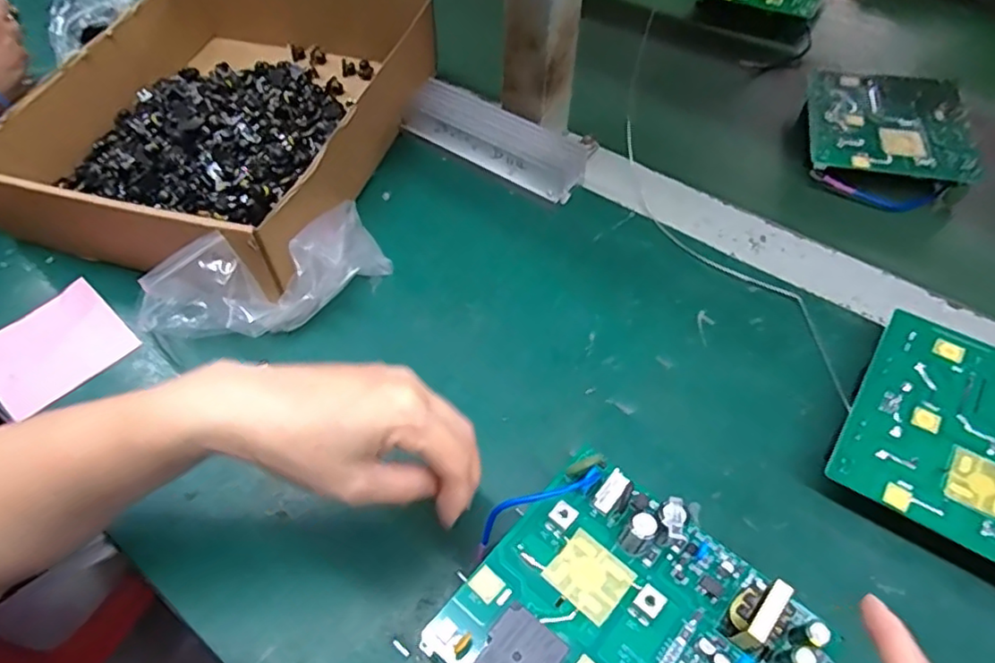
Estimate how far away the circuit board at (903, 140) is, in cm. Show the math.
Edges: (807, 154), (980, 155)
Real size ≈ 13.6 cm
Size in the image = √((980 − 807)² + (155 − 154)²) = 173 px
Focal length ≈ 610 px
Depth = focal length × real size / size in the image = 610 × 13.6 / 173 = 48.0 cm
